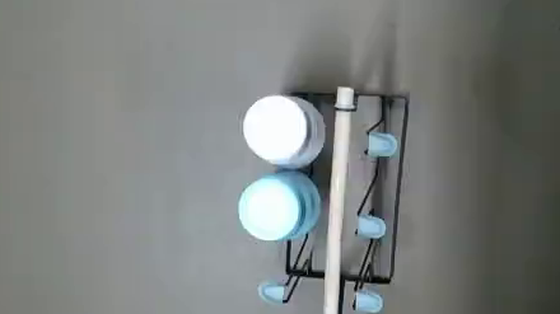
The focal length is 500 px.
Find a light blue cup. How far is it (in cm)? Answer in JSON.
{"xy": [279, 205], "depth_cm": 43.8}
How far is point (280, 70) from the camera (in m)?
0.58
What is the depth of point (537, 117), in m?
0.56
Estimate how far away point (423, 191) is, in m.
0.59
